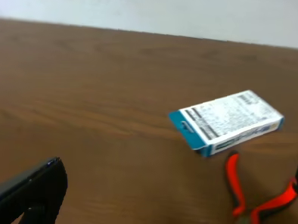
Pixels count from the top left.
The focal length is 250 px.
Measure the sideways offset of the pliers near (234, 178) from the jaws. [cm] right by 6.4
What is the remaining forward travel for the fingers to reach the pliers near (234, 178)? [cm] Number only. 13.6
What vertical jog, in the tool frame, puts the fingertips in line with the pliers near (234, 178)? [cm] down by 13.8
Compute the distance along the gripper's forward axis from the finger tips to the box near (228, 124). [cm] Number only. 20.6
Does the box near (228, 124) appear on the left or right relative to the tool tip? right
